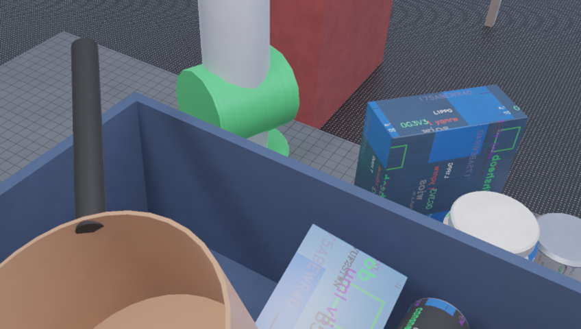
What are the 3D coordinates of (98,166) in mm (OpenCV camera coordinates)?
(-141, 2, 491)

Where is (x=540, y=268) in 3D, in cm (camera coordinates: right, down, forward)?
(20.2, 8.4, 54.0)

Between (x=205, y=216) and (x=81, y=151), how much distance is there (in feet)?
0.831

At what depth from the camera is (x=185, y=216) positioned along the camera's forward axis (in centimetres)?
75.0

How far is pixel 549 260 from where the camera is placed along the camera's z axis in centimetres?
74.4

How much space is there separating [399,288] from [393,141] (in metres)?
0.163

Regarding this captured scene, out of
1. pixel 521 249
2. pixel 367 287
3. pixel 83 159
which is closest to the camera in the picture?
pixel 83 159

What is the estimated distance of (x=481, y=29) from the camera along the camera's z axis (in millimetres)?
2593

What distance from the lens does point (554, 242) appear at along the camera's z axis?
75.6 centimetres

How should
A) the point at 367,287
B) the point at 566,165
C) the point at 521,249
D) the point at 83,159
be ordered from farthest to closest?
the point at 566,165
the point at 521,249
the point at 367,287
the point at 83,159

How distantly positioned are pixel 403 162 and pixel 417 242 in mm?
113

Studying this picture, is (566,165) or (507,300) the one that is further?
(566,165)

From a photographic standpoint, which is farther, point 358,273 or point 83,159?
point 358,273

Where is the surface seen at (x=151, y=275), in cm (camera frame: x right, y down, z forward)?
(-10.8, 8.7, 52.0)

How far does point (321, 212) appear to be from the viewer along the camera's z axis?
62.8 centimetres

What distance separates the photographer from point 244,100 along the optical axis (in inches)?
29.75

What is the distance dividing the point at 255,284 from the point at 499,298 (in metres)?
0.265

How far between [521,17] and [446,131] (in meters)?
2.245

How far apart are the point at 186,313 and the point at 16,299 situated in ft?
0.413

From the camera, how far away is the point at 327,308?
0.527 metres

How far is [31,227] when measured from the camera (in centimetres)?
61.6

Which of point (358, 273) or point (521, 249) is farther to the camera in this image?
point (521, 249)

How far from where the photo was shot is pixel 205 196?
71.0 cm
